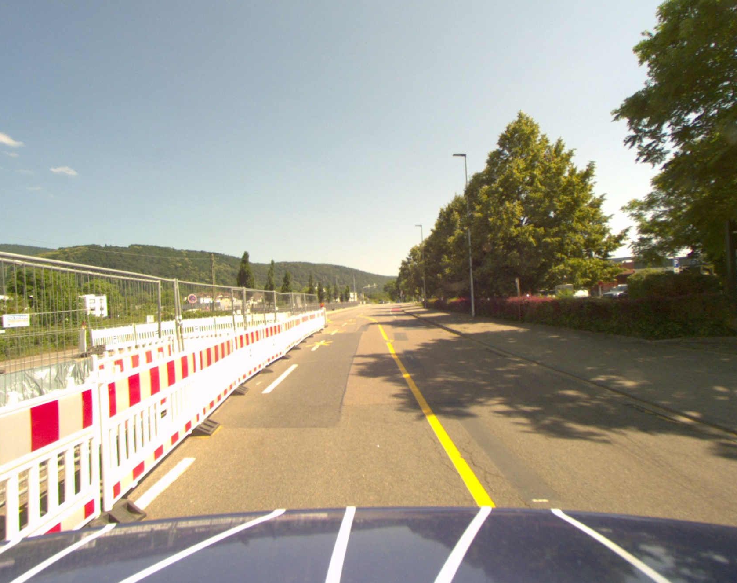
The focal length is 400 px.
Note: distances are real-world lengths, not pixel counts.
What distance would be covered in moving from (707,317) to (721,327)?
365mm

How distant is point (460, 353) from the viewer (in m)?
11.9

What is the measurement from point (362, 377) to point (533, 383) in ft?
11.2

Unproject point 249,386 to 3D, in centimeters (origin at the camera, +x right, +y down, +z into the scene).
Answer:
(-253, 200, 825)

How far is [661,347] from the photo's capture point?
1022 cm

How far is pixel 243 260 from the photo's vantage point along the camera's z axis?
33.3m

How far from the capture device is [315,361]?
11.0 metres

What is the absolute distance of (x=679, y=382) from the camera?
6997 millimetres

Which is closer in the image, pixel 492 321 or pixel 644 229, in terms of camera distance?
pixel 492 321

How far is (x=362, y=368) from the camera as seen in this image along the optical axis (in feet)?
32.1

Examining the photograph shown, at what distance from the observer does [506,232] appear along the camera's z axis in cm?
2063

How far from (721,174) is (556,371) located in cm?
563

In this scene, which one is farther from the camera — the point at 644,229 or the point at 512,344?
the point at 644,229

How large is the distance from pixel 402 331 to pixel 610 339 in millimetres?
9859

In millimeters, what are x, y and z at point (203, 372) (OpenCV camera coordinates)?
(-2194, 1072, 5162)

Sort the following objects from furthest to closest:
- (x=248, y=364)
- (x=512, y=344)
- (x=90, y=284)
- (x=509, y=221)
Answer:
(x=509, y=221) > (x=512, y=344) > (x=248, y=364) > (x=90, y=284)

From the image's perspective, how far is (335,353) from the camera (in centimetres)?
1262

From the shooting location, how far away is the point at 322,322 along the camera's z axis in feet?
72.9

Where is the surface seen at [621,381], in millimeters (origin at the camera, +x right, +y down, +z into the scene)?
(4584, 1645, 7438)

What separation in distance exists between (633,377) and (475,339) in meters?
7.34

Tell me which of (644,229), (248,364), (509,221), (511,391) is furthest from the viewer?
(644,229)

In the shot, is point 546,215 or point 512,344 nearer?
point 512,344

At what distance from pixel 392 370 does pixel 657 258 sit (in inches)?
1066
